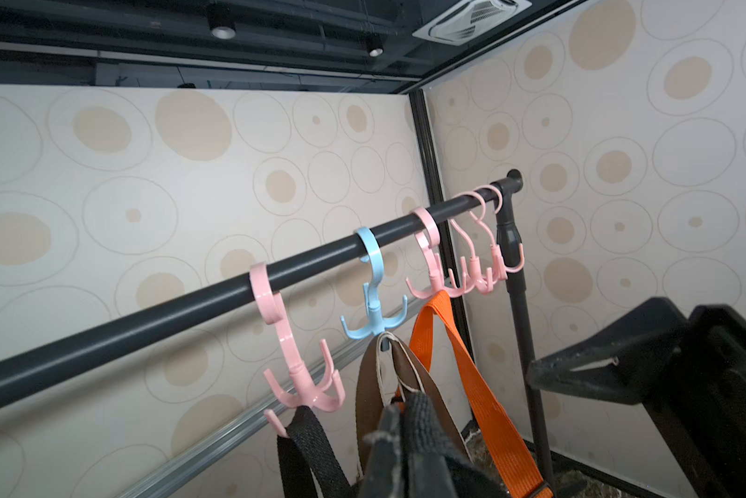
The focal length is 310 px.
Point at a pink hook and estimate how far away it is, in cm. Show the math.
Position in the image: (310, 396)
Edges: (254, 265), (316, 407)
Span in pixels = √((316 - 254)² + (407 - 265)²) = 155 px
Actual span ≈ 10.7 cm
Distance from the camera = focal length · actual span / span in pixels = 310 · 10.7 / 155 = 21.4 cm
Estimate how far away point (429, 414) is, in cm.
8.6
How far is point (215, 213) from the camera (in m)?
0.52
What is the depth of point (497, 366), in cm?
94.3
